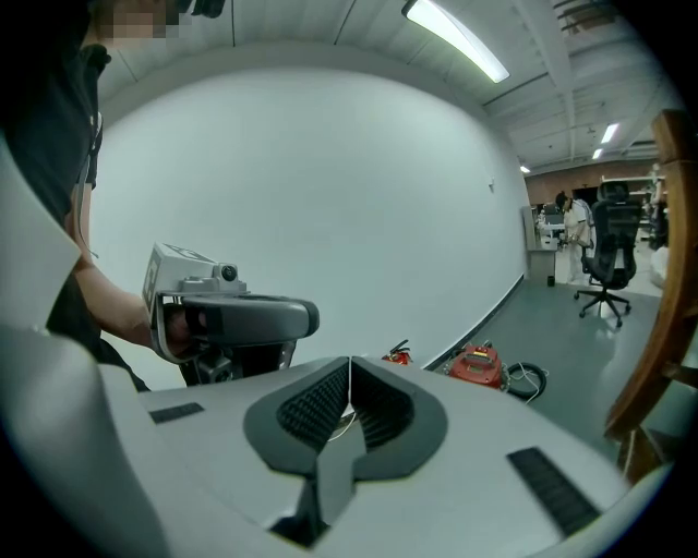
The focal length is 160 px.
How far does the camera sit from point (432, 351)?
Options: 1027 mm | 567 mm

1027 mm

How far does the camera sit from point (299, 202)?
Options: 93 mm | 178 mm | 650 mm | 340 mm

650 mm

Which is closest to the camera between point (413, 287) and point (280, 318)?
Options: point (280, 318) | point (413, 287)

point (280, 318)

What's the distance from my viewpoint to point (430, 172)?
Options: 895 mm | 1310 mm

895 mm

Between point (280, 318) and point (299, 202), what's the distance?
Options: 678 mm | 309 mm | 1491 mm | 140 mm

678 mm

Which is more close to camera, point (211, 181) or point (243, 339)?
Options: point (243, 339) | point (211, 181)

point (243, 339)

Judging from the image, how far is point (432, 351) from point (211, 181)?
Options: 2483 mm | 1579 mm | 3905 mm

1579 mm

